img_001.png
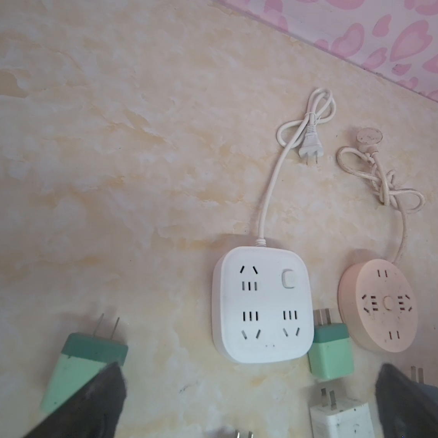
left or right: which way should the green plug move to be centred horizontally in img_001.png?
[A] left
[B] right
A
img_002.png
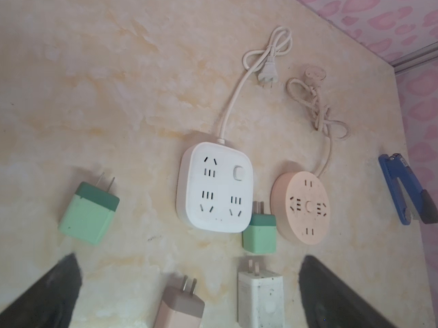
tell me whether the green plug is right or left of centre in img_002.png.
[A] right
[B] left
B
